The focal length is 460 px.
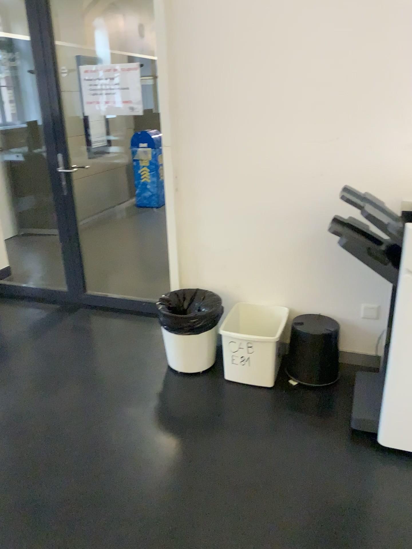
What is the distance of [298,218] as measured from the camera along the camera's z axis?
2.48 metres

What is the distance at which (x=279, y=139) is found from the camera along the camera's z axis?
237cm

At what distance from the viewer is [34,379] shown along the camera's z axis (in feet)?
8.48

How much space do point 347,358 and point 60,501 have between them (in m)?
1.67

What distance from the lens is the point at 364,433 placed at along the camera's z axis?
206cm

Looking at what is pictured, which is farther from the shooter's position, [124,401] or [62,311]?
[62,311]

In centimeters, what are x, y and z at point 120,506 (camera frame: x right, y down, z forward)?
(-33, 92, 176)

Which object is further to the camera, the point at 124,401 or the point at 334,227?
the point at 124,401

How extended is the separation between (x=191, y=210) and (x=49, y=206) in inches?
55.3

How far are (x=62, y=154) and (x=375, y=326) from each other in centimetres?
234

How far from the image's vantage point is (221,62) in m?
2.33

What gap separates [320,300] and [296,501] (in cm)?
115

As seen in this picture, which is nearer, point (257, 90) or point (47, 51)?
point (257, 90)

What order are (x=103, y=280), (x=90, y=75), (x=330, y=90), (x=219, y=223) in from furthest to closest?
(x=103, y=280)
(x=90, y=75)
(x=219, y=223)
(x=330, y=90)

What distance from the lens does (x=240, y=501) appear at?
1756 millimetres

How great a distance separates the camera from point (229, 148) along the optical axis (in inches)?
97.0

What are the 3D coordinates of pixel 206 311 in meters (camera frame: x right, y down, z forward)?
(0.01, 0.24, 2.57)

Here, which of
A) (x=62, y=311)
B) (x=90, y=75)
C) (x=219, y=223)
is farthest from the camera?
(x=62, y=311)

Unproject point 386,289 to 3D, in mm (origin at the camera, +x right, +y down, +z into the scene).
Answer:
(955, 111, 2408)

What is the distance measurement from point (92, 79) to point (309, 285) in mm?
1876

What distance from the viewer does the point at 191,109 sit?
8.06 ft

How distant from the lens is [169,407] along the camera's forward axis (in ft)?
7.63

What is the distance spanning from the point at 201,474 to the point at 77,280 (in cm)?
198
